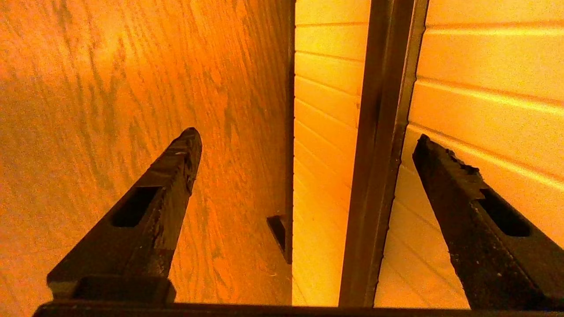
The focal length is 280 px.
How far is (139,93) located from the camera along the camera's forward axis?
1.112ft

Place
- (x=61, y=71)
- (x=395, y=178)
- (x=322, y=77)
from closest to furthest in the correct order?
(x=395, y=178), (x=322, y=77), (x=61, y=71)

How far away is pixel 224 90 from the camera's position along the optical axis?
374 mm

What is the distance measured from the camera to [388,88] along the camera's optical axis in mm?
125

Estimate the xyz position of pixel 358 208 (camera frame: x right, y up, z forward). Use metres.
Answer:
(0.044, -0.027, 0.163)

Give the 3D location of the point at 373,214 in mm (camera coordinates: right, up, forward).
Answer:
(49, -29, 152)

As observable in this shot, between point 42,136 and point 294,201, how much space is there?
296mm

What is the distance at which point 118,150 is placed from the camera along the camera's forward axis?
1.164 ft

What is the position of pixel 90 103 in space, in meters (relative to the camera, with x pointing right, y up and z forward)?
(-0.220, 0.066, 0.324)

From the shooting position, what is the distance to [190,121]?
37.3 centimetres

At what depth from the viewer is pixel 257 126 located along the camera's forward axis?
411mm

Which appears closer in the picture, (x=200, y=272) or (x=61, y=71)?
(x=61, y=71)

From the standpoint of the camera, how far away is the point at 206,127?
38.5 centimetres

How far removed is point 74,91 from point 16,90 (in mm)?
50

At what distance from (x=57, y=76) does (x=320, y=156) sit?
296 millimetres

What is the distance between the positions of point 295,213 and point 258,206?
0.476 ft

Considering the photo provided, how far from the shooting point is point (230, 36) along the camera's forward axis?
13.85 inches

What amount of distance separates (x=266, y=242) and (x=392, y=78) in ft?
1.393

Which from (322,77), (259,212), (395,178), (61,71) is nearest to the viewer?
(395,178)

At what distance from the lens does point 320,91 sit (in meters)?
0.221

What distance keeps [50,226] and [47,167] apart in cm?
8.2

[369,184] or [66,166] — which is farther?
[66,166]
